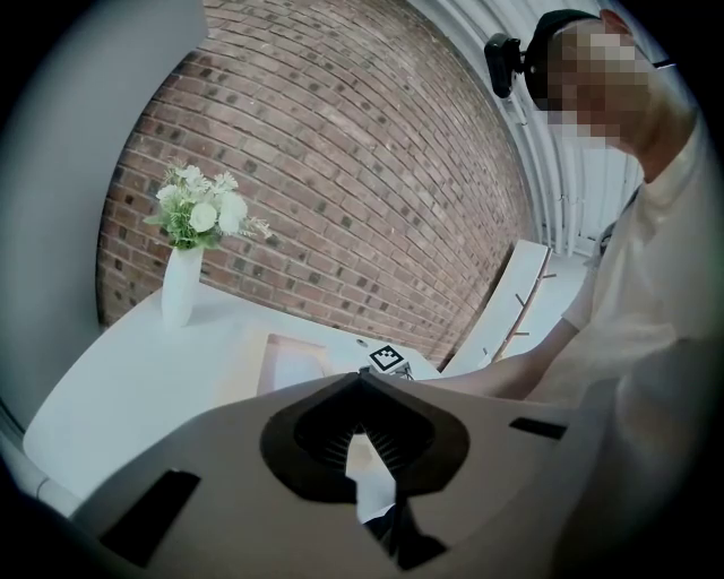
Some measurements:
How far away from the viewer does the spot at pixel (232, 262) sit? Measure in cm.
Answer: Maybe 49.0 cm.
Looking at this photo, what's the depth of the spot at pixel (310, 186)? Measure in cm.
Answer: 50.5 cm from the camera.
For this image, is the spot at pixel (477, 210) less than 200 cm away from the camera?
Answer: Yes
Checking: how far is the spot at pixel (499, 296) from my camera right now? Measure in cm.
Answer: Somewhere near 115.1 cm.
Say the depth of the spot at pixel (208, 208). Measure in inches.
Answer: That's 7.4 in.
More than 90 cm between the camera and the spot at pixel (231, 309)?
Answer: No
